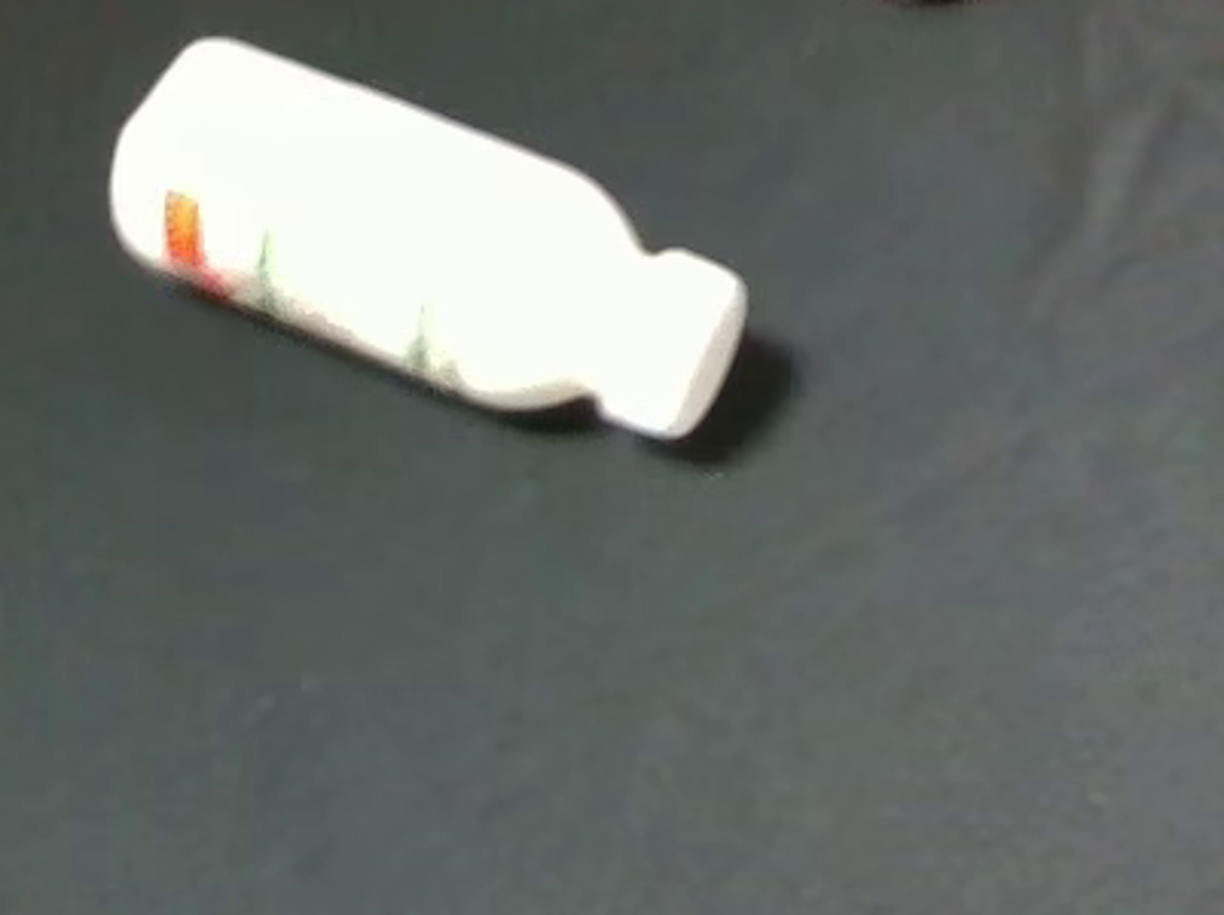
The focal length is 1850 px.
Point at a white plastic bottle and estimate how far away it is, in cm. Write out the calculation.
Pixel: (303, 196)
Edge pixels: (126, 127), (727, 367)
Apparent size = sqrt((727 - 126)^2 + (367 - 127)^2) = 647 px
True size: about 15.5 cm
Depth = focal length * true size / apparent size = 1850 * 15.5 / 647 = 44.3 cm
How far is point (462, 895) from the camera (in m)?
0.407
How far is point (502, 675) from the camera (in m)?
0.430
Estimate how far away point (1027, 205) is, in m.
0.479
